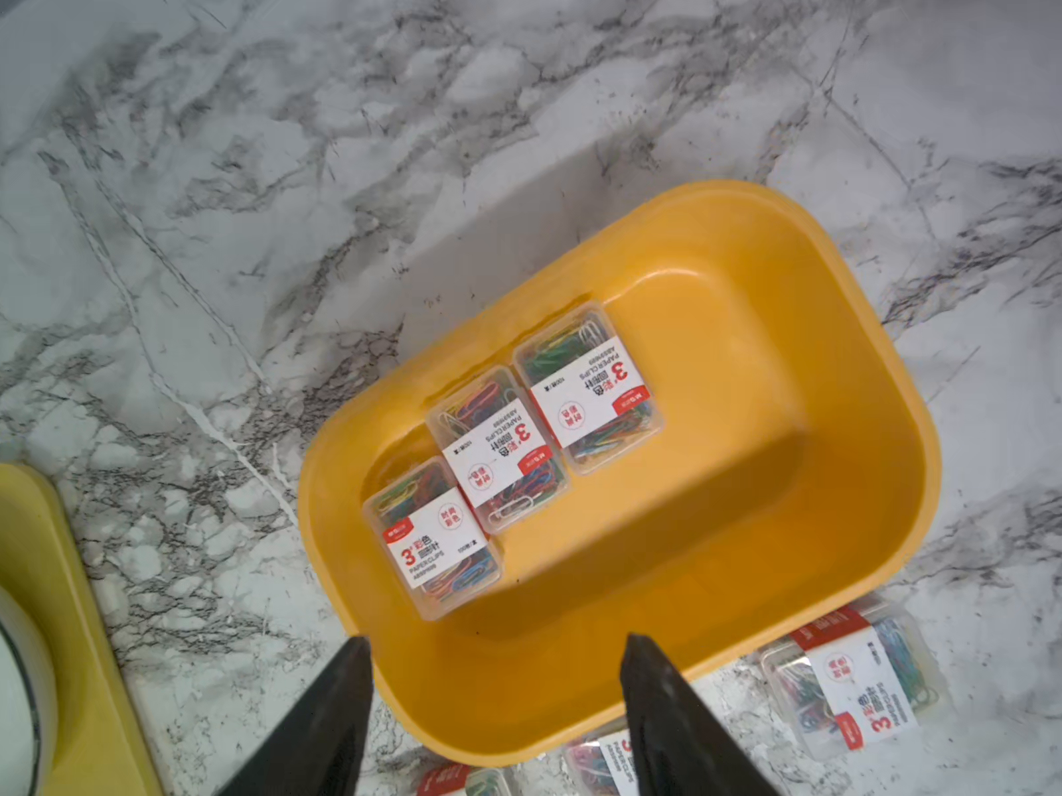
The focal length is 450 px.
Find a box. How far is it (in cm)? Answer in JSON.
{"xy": [839, 448], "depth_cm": 20.9}
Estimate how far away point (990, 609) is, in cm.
22.0
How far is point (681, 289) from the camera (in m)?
0.227
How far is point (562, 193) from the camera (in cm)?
23.2
